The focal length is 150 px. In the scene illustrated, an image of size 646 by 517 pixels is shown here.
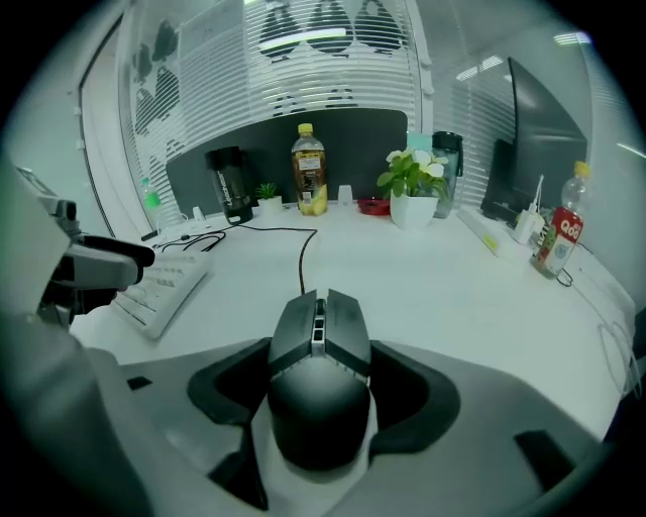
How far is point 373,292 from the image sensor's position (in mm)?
156

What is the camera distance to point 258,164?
357mm

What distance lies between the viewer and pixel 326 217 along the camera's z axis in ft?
1.12

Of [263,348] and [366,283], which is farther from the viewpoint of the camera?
[366,283]

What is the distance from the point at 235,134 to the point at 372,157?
37.2cm

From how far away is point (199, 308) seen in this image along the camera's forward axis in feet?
0.49

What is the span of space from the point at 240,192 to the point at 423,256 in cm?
40.8

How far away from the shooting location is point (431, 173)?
17.6cm

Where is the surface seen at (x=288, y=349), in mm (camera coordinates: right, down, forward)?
(-21, 53, 85)

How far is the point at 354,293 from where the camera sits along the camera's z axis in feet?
0.52

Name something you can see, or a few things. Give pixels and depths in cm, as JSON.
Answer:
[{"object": "computer mouse", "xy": [319, 332], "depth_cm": 9.9}]

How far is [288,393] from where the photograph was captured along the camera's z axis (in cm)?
7.0

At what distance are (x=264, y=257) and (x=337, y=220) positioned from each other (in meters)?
0.18

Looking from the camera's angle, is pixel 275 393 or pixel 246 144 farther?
pixel 246 144

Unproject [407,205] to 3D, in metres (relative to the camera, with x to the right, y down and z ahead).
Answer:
(0.138, -0.095, 0.221)

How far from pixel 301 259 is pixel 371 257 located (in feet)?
0.32

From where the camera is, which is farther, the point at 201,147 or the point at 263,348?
the point at 201,147

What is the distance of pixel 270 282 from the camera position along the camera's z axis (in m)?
0.18
